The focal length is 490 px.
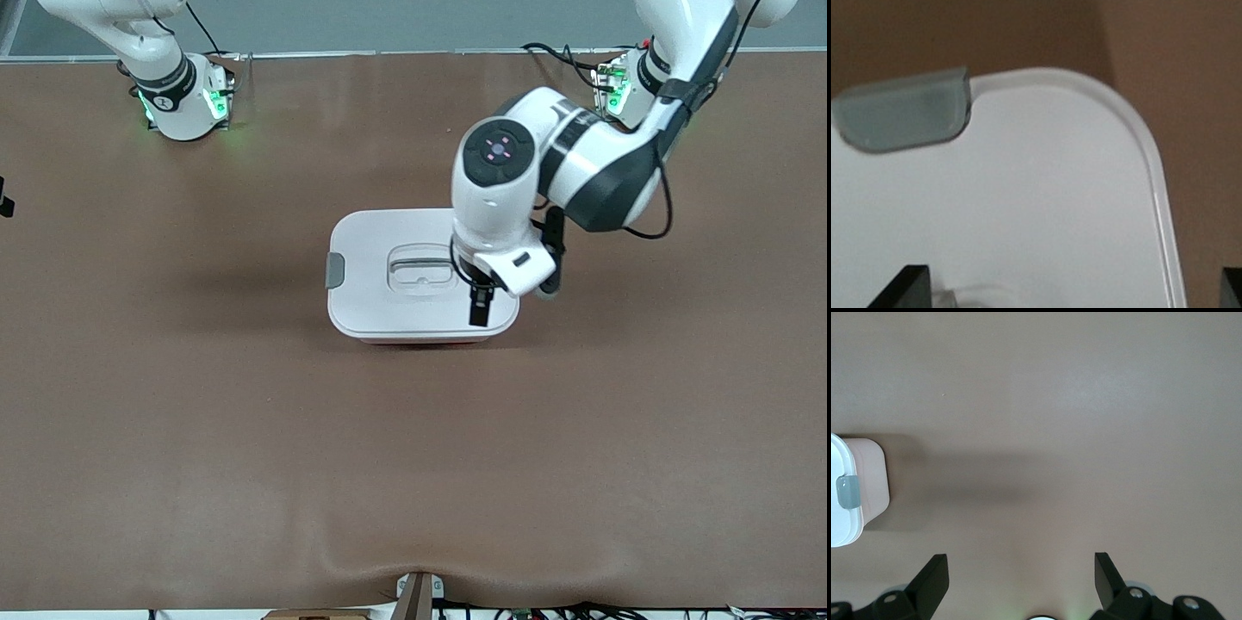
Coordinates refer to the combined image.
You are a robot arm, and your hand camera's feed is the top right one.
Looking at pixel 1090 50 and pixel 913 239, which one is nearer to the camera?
pixel 913 239

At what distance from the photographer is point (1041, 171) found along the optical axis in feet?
0.785

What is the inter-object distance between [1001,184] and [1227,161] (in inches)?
8.29

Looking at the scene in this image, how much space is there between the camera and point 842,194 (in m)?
0.259

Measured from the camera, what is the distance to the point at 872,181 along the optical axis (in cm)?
25.5

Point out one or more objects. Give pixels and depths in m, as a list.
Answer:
- grey clip (902, 109): 0.237 m

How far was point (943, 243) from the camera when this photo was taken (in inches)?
10.11

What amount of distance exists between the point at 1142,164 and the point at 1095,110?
0.112 ft

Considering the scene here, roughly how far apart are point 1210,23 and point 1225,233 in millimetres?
168

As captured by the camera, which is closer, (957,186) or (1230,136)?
(957,186)

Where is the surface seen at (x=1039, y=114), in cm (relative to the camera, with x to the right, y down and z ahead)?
(0.2, -1.9, 23.3)

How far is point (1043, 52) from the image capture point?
382 mm

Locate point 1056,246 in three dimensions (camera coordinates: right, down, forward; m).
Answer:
(0.010, 0.045, 0.246)

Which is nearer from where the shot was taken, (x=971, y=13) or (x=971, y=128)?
(x=971, y=128)

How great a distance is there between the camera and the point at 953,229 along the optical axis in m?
0.254

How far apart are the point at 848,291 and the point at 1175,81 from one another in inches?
10.11

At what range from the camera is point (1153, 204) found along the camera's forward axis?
235mm

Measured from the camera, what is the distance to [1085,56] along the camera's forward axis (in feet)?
1.239
